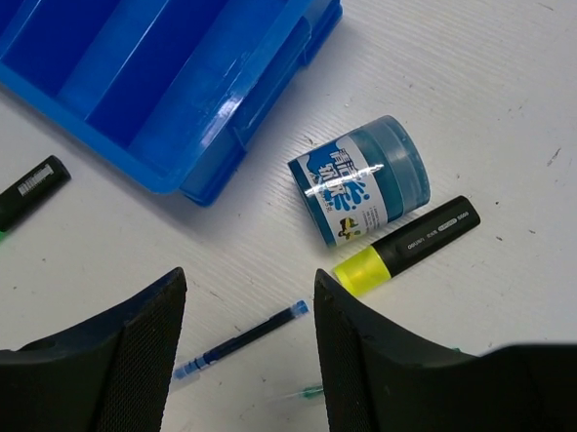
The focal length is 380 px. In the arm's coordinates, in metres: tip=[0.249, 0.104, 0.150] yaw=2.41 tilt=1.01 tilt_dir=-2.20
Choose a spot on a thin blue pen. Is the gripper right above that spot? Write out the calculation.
Thin blue pen: pixel (300, 309)
Spot straight below the gripper: (284, 278)
Gap right in the image: about 0.012 m
Gap up in the image: about -0.022 m
Image right, in the arm's axes = (cos(yaw), sin(yaw)) = (cos(2.41), sin(2.41)) = (-0.744, 0.668)
Image up, in the arm's axes = (-sin(yaw), cos(yaw)) = (-0.668, -0.744)
Move = gap right * image right + gap up * image up = 0.012 * (-0.744, 0.668) + (-0.022) * (-0.668, -0.744) = (0.006, 0.024) m
New position = tip + move = (0.249, 0.104) + (0.006, 0.024) = (0.255, 0.128) m
Length of the move = sqrt(0.006^2 + 0.024^2) = 0.025 m
Lined up (within 0.02 m)? 0.025 >= 0.02, so no
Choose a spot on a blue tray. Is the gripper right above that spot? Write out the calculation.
Blue tray: pixel (165, 82)
Spot straight below the gripper: (284, 278)
Gap right in the image: about -0.093 m
Gap up in the image: about 0.153 m
Image right, in the arm's axes = (cos(yaw), sin(yaw)) = (cos(2.41), sin(2.41)) = (-0.744, 0.668)
Image up, in the arm's axes = (-sin(yaw), cos(yaw)) = (-0.668, -0.744)
Move = gap right * image right + gap up * image up = -0.093 * (-0.744, 0.668) + 0.153 * (-0.668, -0.744) = (-0.033, -0.176) m
New position = tip + move = (0.249, 0.104) + (-0.033, -0.176) = (0.216, -0.072) m
Length of the move = sqrt((-0.033)^2 + (-0.176)^2) = 0.179 m
Lined up (within 0.02 m)? 0.179 >= 0.02, so no
